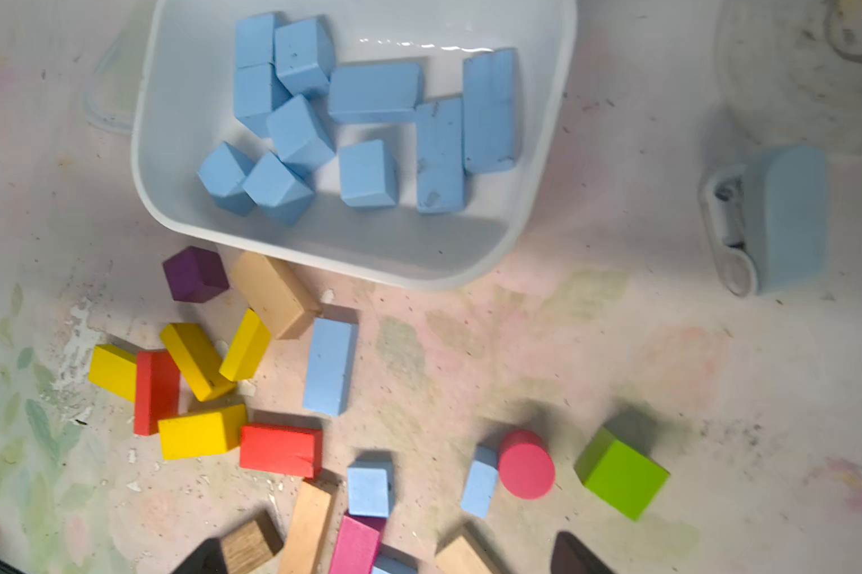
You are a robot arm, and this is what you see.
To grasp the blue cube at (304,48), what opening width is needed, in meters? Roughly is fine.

0.04 m

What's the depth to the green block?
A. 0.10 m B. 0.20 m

B

